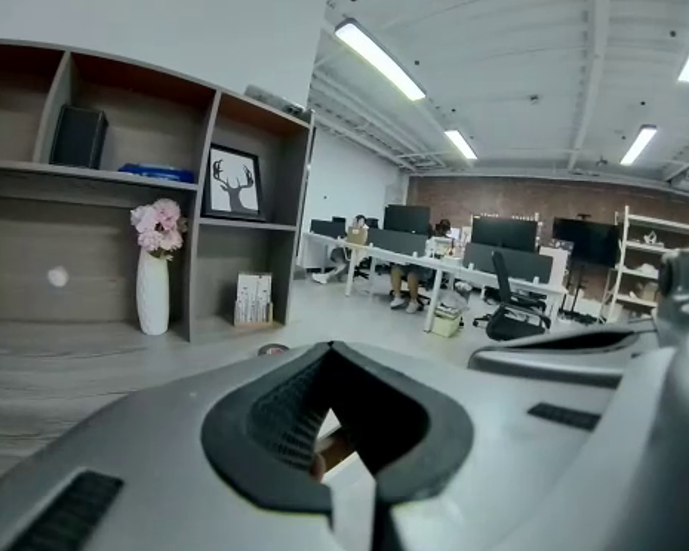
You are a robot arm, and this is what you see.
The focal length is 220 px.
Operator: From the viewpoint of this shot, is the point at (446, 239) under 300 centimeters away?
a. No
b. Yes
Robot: b.
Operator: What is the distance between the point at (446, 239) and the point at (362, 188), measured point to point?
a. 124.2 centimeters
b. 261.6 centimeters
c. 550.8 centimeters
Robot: b.
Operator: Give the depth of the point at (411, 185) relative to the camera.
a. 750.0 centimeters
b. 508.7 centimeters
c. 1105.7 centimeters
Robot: b.
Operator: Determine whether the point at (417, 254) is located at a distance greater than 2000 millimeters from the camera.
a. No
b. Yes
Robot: b.
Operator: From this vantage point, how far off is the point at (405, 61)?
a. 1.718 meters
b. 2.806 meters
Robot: a.
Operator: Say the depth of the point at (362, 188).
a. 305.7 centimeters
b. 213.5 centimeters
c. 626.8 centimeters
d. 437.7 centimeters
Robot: d.
